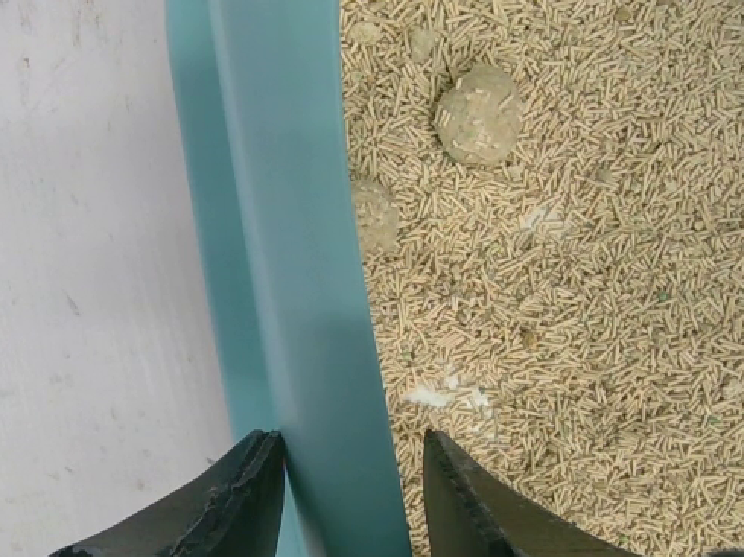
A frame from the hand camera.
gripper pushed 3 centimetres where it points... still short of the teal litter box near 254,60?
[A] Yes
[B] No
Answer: [B]
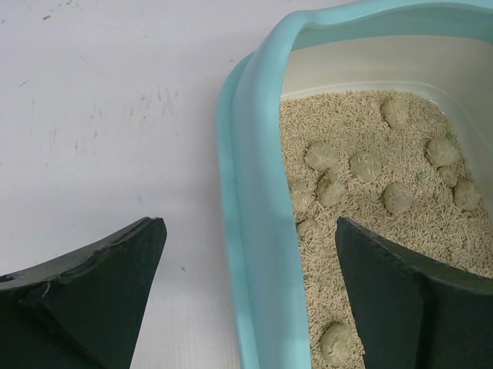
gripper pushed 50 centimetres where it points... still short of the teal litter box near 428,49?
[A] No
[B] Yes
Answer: [A]
